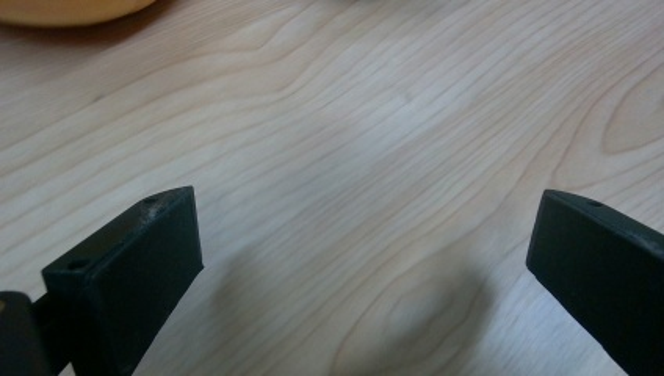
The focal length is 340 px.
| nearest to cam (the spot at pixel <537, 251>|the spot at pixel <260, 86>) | The spot at pixel <537, 251>. |
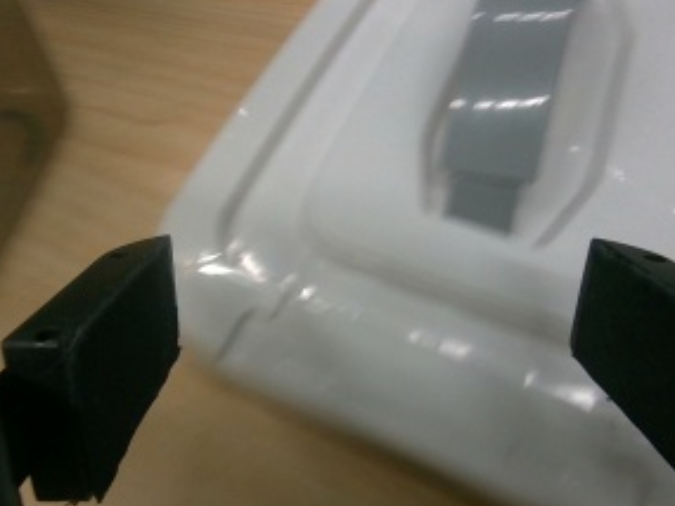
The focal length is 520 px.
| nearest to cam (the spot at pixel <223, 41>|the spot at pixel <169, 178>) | The spot at pixel <169, 178>. |
